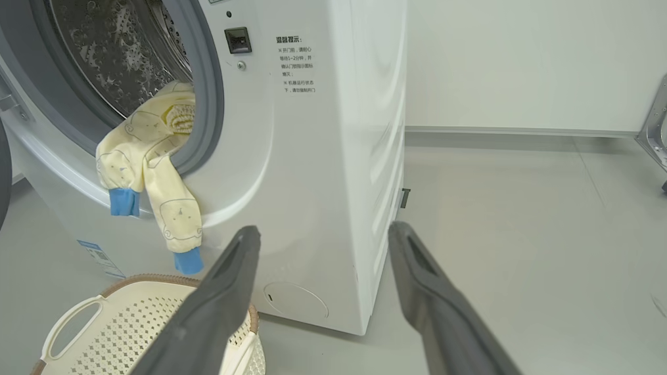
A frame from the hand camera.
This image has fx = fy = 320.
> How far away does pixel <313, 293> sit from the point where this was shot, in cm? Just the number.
48.4
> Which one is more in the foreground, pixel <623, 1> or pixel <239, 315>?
pixel <239, 315>
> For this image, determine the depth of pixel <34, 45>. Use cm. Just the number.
41.0
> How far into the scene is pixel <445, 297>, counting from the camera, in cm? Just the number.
7.9
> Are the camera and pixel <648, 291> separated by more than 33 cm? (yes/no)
yes
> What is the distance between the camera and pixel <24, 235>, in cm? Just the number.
93.3
